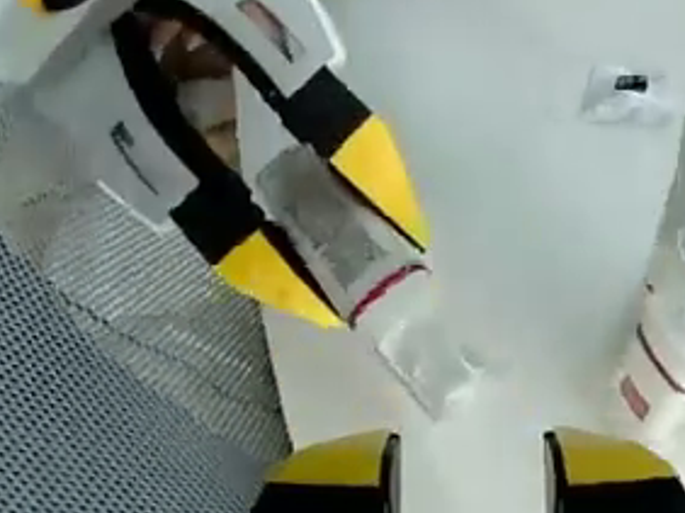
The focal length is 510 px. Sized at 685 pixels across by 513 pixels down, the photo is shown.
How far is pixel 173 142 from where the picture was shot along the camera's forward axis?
15.5 centimetres

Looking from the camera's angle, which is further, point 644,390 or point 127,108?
point 127,108

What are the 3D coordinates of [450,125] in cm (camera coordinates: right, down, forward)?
(6.6, -8.2, 30.9)

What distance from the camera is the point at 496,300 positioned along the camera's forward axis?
229 mm

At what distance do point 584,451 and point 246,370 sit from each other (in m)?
0.199

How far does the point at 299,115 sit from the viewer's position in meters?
0.154

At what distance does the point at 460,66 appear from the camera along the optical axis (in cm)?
34.4

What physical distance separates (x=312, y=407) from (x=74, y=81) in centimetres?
16.3

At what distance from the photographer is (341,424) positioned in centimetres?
21.7

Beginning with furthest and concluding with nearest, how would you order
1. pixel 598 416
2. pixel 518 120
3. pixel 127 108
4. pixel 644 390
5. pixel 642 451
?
pixel 518 120 → pixel 598 416 → pixel 127 108 → pixel 644 390 → pixel 642 451

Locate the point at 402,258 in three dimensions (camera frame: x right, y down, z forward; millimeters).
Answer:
(17, 1, 147)

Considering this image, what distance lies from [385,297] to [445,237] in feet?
0.408

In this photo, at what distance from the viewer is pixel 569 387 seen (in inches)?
7.63

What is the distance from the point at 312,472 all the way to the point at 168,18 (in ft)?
0.463

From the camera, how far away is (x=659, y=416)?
12.6 centimetres

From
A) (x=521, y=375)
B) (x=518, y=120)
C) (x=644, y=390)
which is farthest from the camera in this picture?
(x=518, y=120)

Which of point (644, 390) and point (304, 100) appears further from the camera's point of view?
point (304, 100)

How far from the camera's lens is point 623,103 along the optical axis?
27.8 centimetres

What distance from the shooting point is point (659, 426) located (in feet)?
0.431

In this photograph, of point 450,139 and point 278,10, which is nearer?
point 278,10

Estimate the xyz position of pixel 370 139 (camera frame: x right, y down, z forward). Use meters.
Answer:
(0.008, -0.036, 0.157)

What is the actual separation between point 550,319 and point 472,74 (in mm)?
198

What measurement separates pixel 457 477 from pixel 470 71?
0.888 ft
